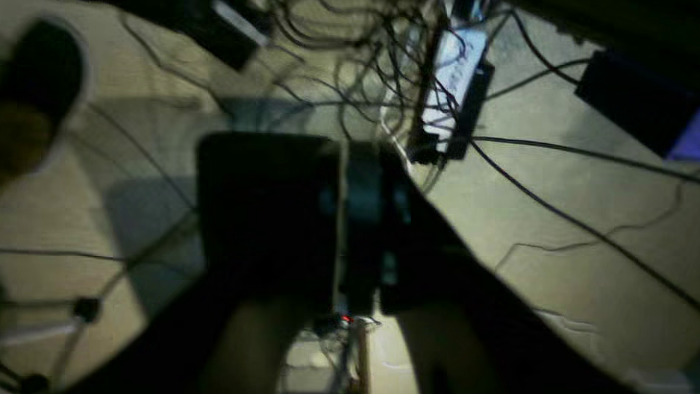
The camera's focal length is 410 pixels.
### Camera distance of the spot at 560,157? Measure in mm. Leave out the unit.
687

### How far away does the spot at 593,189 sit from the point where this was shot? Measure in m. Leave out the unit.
0.732

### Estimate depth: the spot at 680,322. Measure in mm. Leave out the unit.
962

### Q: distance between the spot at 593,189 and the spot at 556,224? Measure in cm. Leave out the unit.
9.1

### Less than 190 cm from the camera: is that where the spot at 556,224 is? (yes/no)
Yes

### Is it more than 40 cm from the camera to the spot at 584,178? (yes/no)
Yes

